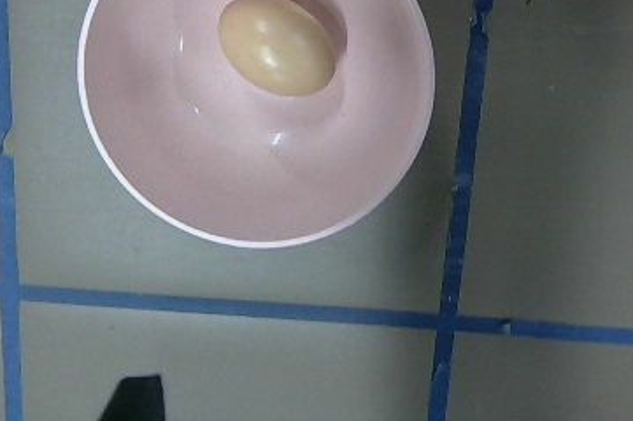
how do i move the hand so it points straight at the egg at (279, 44), left/right and up/down
left: 40mm and up: 61mm

Is the egg at (279, 44) beyond where the jaws end up after a 300mm advance along their pointing direction? Return a boolean.
false

